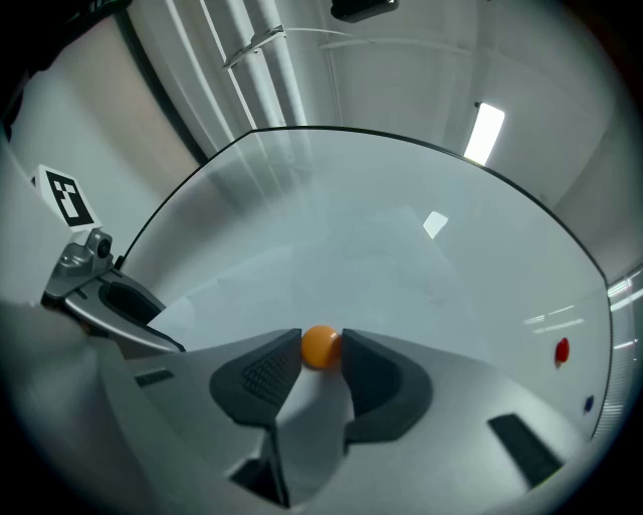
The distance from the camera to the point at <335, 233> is 5.9 inches.
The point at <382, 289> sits 4.6 inches from the camera.
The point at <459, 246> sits 4.7 inches from the camera.
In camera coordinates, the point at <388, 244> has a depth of 5.3 inches.
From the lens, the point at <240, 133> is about 30.8 inches away.
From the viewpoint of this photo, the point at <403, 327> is 3.9 inches away.
